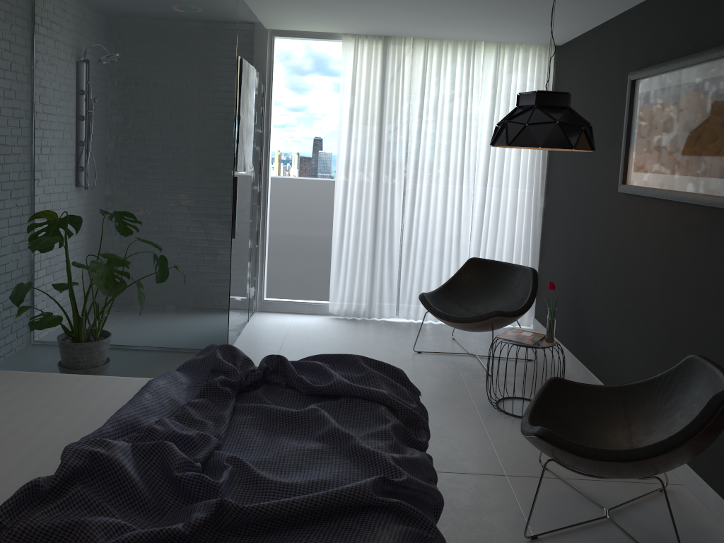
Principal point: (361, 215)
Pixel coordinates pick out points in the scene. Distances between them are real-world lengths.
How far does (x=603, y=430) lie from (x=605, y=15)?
2.70 m

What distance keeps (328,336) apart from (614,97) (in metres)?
2.76

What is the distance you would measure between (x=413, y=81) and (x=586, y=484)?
350 centimetres

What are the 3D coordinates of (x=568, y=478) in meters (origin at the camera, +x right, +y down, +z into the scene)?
(0.99, 1.25, 2.98)

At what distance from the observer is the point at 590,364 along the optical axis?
4238mm

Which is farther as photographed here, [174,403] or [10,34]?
[10,34]

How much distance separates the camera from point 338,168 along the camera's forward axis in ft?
17.9

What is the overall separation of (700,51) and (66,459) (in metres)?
3.16

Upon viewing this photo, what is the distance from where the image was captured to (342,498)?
1650 millimetres

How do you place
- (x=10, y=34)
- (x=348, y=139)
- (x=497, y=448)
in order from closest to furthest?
(x=497, y=448) < (x=10, y=34) < (x=348, y=139)

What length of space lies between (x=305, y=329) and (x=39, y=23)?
9.80ft

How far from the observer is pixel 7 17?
3.95m

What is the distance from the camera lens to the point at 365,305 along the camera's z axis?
5.63 metres

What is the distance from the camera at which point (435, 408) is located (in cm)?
372

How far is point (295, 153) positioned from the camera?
18.3ft

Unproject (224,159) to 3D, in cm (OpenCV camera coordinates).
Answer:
(-95, -39, 434)

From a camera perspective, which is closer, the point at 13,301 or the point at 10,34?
the point at 13,301

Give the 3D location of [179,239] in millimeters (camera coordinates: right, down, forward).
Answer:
(-1280, 166, 4392)

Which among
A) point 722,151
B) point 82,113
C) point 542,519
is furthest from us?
point 82,113

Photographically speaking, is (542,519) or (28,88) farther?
(28,88)

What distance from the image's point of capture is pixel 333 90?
5525mm

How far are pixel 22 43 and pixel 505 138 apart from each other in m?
3.20

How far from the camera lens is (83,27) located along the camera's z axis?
4.24 m
